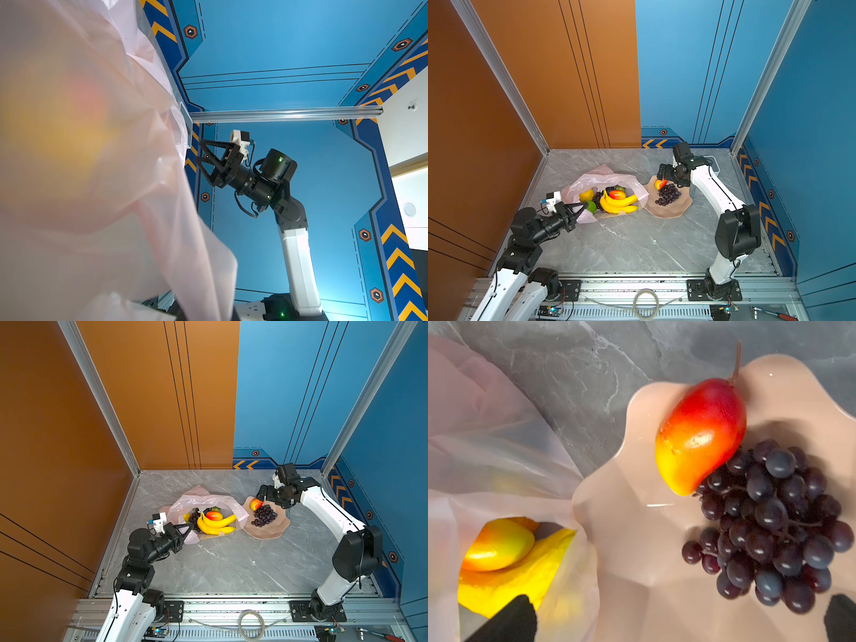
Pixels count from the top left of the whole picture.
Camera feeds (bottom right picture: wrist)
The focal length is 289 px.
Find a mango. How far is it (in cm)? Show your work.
Location: (701, 436)
Edge pixels: (684, 394), (736, 449)
Size in the image = √((736 - 684)² + (449 - 394)²) = 76 px
Real size ≈ 4.8 cm
Depth = focal length · real size / size in the image = 289 · 4.8 / 76 = 18.3 cm
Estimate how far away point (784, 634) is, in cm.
22.4
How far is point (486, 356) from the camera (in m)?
0.36
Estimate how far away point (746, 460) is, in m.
0.20
